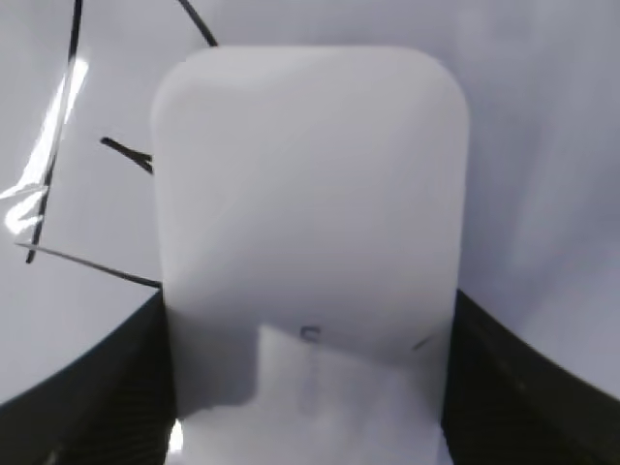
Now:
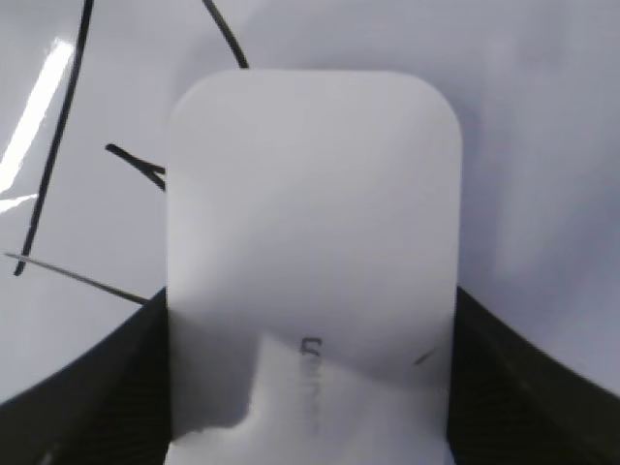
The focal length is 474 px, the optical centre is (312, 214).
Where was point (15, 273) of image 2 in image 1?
[27, 261]
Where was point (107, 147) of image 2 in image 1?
[101, 140]
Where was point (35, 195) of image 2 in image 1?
[41, 187]
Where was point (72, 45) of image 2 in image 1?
[66, 47]
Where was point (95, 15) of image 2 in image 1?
[85, 18]
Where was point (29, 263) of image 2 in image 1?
[39, 251]
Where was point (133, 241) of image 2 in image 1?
[131, 227]
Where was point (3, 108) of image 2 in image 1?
[8, 109]
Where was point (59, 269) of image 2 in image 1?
[66, 256]
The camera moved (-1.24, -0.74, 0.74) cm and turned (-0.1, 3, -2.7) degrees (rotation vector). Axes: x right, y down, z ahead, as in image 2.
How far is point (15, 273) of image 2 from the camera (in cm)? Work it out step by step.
Same point in image 1: (27, 261)
Lens distortion: small
With the camera's turn undone = (27, 261) rotated by (0.1, -3, 2.7) degrees = (-10, 247)
Shift in y = 247 − 273 = -26 px
Pixels from centre = 247 − 214 = 33 px
Depth = (focal length × move down − pixels from centre × move ahead) ÷ shift = (474 × (-0.74) − 33 × 0.74) ÷ (-26) = (-350.76 − 24.42) ÷ (-26) = -375.18 ÷ (-26) = 14.4 cm
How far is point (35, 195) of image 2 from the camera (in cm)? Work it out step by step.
Same point in image 1: (41, 187)
Lens distortion: small
With the camera's turn undone = (41, 187) rotated by (0.1, -3, 2.7) degrees = (9, 172)
Shift in x = 9 − 35 = -26 px
Pixels from centre = 9 − 312 = -303 px
Depth = (focal length × move right − pixels from centre × move ahead) ÷ shift = (474 × (-1.24) − (-303) × 0.74) ÷ (-26) = (-587.76 − (-224.22)) ÷ (-26) = -363.54 ÷ (-26) = 14.0 cm
